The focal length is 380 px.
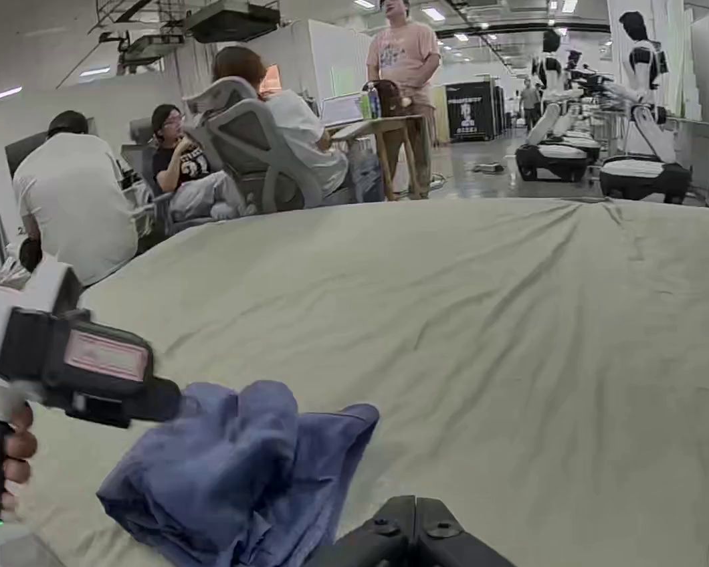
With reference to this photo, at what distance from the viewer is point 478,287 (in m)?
0.552

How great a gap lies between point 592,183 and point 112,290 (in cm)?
375.1

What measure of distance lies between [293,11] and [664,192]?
7.109 meters

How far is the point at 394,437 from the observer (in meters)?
0.318

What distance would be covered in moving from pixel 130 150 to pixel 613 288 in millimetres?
2491

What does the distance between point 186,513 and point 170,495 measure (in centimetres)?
1.8

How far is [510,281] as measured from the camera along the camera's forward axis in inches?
21.45

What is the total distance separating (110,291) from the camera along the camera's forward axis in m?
0.993

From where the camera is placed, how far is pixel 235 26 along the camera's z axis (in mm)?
5860

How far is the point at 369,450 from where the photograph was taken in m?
0.310

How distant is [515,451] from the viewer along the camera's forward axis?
27.0 cm

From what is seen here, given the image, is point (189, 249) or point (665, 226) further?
point (189, 249)

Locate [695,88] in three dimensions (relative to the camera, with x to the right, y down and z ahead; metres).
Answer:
(2.803, -1.860, 2.112)

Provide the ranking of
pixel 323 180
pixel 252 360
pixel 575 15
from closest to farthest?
pixel 252 360 → pixel 323 180 → pixel 575 15

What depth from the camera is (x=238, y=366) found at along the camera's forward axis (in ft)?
1.589

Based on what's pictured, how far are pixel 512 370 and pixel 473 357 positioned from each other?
49 millimetres

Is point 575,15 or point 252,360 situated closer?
point 252,360

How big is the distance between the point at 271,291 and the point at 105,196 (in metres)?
1.144

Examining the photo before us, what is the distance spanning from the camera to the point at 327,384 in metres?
0.412

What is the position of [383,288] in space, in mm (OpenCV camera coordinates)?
(46, 8, 610)

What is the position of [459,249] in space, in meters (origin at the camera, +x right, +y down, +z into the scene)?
(0.200, -0.069, 0.711)

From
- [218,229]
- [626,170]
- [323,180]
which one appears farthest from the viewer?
[626,170]
